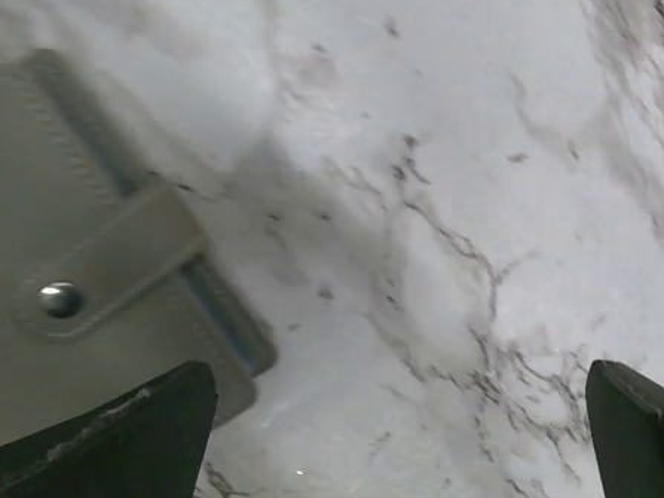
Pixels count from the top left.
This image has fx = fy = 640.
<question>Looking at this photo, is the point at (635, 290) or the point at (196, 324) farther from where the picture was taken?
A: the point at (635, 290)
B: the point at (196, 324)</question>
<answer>A</answer>
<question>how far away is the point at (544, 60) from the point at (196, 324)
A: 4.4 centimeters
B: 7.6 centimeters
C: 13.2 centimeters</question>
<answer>C</answer>
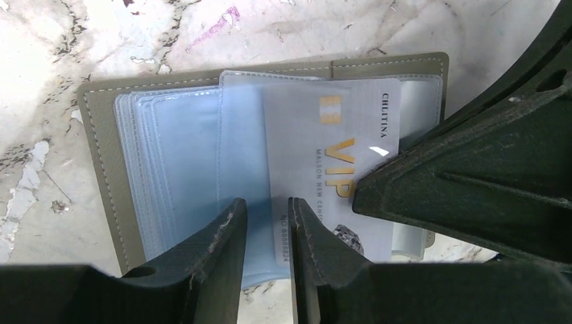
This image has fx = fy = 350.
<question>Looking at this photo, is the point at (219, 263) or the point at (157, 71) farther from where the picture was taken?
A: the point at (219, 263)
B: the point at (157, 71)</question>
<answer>B</answer>
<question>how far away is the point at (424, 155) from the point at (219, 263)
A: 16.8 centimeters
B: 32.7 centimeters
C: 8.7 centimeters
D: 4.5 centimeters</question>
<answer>C</answer>
